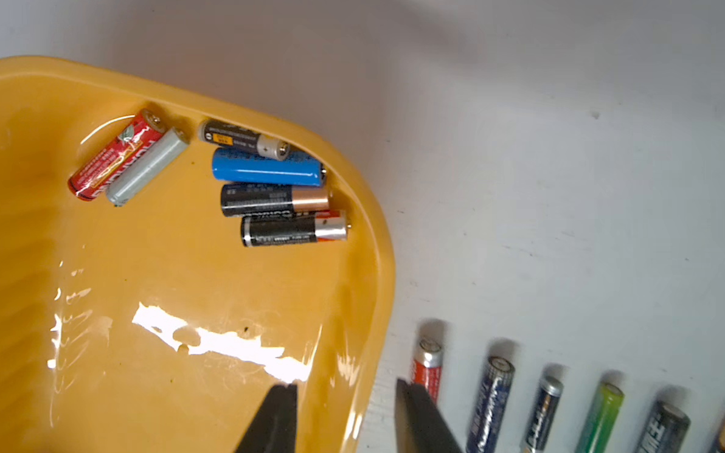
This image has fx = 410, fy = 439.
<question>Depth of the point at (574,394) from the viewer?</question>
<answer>roughly 22.4 centimeters</answer>
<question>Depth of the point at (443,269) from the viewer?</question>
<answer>roughly 20.4 centimeters</answer>
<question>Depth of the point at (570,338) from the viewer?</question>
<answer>roughly 21.6 centimeters</answer>
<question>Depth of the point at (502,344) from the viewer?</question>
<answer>roughly 21.5 centimeters</answer>
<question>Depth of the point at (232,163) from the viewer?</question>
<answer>roughly 16.9 centimeters</answer>
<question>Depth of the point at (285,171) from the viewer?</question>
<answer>roughly 16.7 centimeters</answer>
